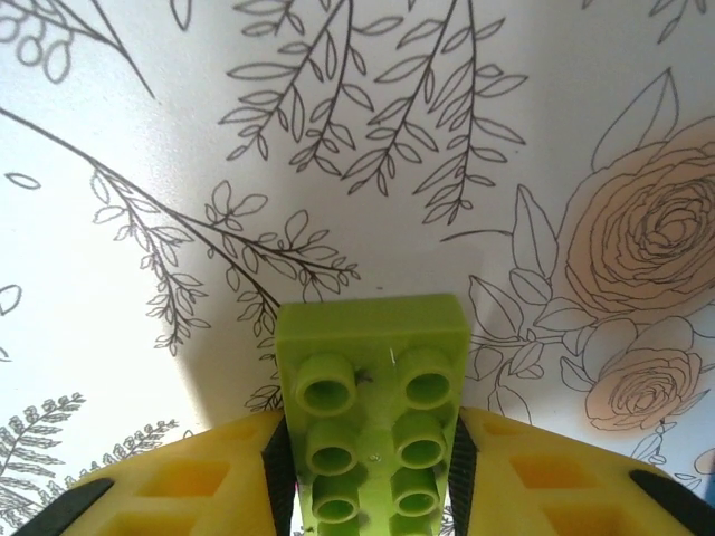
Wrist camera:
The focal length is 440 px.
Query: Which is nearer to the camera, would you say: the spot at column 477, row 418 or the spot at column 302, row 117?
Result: The spot at column 302, row 117 sits closer.
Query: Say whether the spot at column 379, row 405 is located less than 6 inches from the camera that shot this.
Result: yep
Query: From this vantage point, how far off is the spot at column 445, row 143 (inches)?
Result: Depth: 2.5 inches.
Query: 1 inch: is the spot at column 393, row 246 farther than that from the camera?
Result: yep
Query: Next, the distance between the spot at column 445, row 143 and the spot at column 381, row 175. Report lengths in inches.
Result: approx 0.4 inches
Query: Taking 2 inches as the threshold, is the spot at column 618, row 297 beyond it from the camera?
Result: yep
